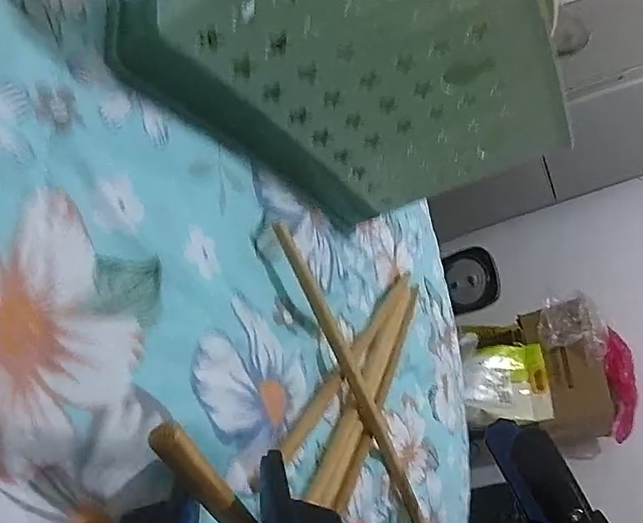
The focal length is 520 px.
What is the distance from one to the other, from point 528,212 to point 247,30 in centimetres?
249.6

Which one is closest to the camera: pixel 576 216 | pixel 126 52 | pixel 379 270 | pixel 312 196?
pixel 126 52

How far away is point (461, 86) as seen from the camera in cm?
20.5

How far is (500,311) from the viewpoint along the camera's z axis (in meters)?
2.29

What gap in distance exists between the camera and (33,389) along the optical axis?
0.09 meters

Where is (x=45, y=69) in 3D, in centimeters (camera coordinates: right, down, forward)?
(-7.6, -5.9, 12.8)

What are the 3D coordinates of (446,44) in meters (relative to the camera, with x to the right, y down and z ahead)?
(0.050, -0.084, 0.183)

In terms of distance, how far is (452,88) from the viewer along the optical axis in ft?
0.68

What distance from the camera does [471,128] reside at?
23.4 cm

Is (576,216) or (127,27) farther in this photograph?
(576,216)

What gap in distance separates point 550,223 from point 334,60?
244.3 centimetres

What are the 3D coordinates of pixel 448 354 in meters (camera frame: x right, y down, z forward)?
(0.108, 0.075, 0.420)

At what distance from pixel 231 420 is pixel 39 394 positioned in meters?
0.07

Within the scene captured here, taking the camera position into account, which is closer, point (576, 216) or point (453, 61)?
point (453, 61)

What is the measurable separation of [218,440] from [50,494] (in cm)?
5.8

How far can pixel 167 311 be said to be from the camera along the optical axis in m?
0.14

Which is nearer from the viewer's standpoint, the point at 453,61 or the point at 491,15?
the point at 491,15

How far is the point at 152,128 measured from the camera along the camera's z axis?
16.4 centimetres

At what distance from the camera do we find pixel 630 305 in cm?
196.9

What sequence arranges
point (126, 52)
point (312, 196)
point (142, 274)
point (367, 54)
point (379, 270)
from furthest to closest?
1. point (379, 270)
2. point (312, 196)
3. point (367, 54)
4. point (126, 52)
5. point (142, 274)

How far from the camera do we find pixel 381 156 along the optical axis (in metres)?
0.25

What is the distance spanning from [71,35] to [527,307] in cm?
234.1

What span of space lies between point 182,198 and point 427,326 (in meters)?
0.26
